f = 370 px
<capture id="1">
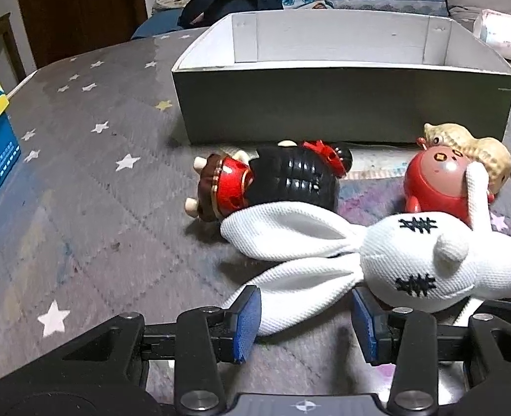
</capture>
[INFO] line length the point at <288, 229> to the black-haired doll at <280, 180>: 2.8 centimeters.
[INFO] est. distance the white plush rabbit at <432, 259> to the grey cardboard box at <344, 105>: 16.0 centimeters.
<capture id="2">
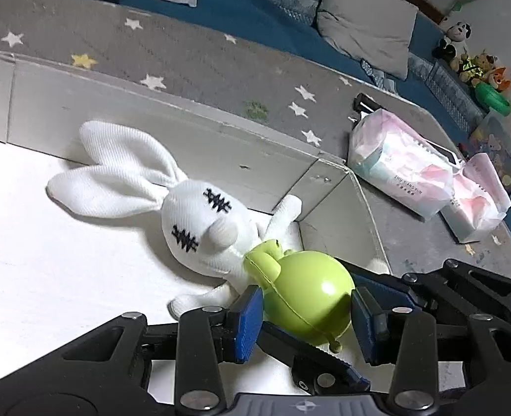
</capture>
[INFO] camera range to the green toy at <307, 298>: 15.6 centimeters.
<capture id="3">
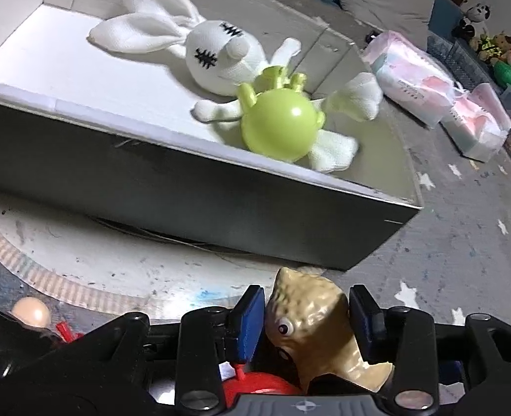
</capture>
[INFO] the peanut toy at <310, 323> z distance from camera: 15.1 centimeters.
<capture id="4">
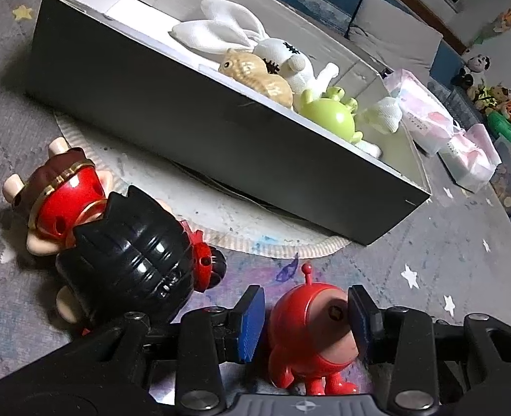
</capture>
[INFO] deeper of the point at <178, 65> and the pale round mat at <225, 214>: The pale round mat at <225, 214>.
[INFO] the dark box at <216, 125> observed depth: 20.1 centimeters.
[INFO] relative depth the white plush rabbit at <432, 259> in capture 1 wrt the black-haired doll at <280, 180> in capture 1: -5.0 centimeters.
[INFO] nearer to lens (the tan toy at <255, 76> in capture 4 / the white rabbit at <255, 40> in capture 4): The tan toy.
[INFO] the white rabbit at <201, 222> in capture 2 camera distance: 19.8 centimeters.
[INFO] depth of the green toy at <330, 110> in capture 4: 28.1 centimeters.
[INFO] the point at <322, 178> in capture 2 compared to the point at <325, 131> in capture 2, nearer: The point at <322, 178> in capture 2.
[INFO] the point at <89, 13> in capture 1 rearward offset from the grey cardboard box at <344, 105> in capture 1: 173.5 centimeters.
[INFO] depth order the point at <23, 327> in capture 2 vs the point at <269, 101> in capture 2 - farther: The point at <269, 101> in capture 2.
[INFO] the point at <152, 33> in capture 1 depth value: 122.0 centimeters.
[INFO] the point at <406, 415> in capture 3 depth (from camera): 5.4 centimeters.
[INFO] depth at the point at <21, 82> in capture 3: 19.4 centimeters.
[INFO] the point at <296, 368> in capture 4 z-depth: 15.0 centimeters.
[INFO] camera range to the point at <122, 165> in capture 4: 20.8 centimeters.
